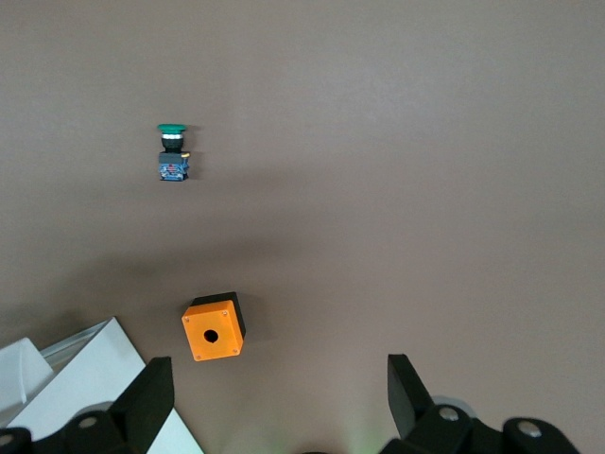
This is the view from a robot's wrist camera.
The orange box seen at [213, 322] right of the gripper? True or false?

False.

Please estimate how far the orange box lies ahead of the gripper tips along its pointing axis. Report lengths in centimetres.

36.6 cm.

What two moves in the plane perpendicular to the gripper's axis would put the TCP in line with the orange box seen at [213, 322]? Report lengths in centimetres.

Left: 12.1 cm and down: 12.1 cm.

